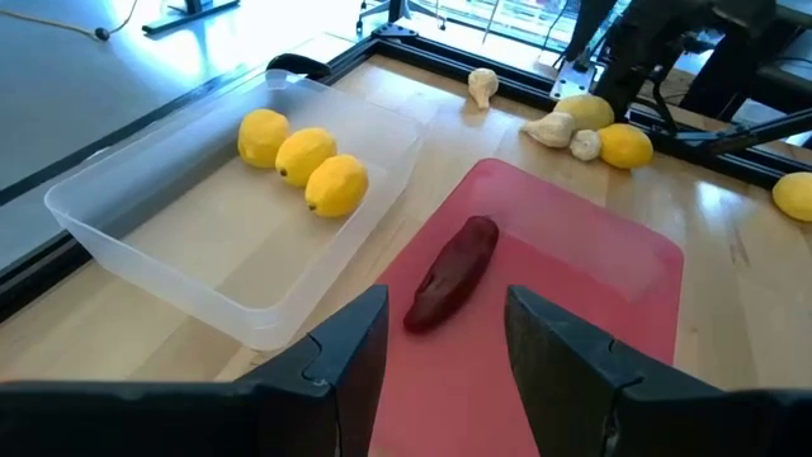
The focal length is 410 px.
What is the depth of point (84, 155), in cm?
158.8
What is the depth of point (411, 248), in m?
0.303
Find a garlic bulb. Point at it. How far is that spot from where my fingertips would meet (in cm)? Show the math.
Where the fingertips would meet: pixel (448, 304), depth ≈ 11.0 cm
Garlic bulb: pixel (484, 81), depth ≈ 57.3 cm
Forward = object depth - fingertip depth = 57.3 - 11.0 = 46.3 cm
Right of the fingertips ≈ 9.4 cm
Down from the fingertips ≈ -22.9 cm
Straight-line distance = √(forward² + right² + down²) = √(46.3² + 9.4² + (-22.9)²) = 52.5 cm
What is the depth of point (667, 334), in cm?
27.8
